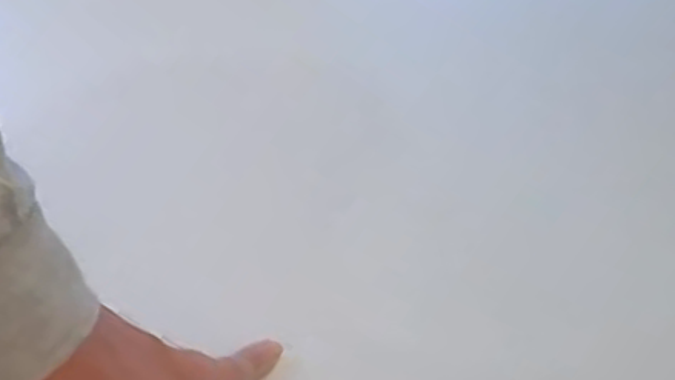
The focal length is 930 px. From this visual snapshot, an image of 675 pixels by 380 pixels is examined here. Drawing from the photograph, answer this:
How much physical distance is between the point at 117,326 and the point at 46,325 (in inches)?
1.97

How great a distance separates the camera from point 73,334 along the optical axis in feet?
1.11

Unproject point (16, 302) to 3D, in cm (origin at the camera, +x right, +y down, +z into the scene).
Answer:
(-11.2, 3.9, 32.5)

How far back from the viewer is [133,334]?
15.11 inches

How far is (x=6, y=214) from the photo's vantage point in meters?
0.33

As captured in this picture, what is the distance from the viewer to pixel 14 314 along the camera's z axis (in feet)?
1.06

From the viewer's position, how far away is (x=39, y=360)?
1.080 ft

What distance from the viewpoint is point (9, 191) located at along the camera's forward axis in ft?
1.07

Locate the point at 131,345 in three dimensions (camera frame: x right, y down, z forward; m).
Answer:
(-0.084, 0.063, 0.380)

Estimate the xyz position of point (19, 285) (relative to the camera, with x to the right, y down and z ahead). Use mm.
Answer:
(-111, 33, 326)

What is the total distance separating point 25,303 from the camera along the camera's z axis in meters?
0.33

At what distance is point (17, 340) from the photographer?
325 millimetres

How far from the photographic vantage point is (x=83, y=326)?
343mm
